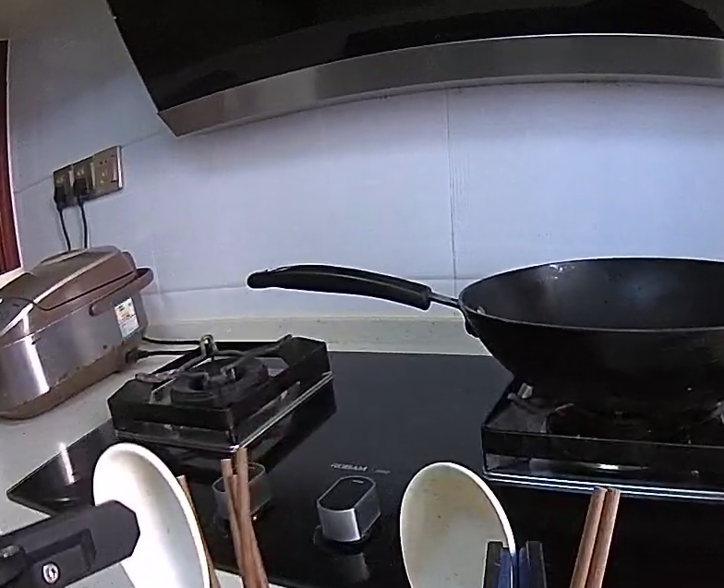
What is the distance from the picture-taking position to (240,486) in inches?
9.95

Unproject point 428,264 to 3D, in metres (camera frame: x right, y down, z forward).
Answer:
(0.096, -0.043, 0.833)

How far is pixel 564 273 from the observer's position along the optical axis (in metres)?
0.56

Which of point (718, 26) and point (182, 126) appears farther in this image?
point (182, 126)

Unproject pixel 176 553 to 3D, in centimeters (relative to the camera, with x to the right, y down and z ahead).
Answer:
(-6.4, 7.8, 16.4)

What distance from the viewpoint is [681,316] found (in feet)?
1.65

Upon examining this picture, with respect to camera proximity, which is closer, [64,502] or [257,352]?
[64,502]

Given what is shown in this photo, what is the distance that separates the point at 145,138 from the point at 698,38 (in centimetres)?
93.4

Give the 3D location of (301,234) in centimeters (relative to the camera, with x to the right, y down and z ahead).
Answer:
(-10.0, -9.7, 92.1)

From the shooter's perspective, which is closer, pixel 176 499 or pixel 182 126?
pixel 176 499

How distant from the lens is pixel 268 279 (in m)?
0.54

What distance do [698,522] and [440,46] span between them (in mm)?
582

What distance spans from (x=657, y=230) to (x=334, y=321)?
1.652 ft

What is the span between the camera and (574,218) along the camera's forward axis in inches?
28.44

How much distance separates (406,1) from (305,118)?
0.966ft

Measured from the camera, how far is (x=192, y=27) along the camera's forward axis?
730mm

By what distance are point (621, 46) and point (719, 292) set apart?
0.30m

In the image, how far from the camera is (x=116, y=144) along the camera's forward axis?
3.536 feet

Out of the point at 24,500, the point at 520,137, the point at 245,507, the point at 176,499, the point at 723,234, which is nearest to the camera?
the point at 176,499

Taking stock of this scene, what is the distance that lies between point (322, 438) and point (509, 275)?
9.86 inches

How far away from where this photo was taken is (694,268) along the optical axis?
50.9cm

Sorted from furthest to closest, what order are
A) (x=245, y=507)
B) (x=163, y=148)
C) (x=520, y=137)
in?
1. (x=163, y=148)
2. (x=520, y=137)
3. (x=245, y=507)

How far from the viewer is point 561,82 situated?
68.9 cm
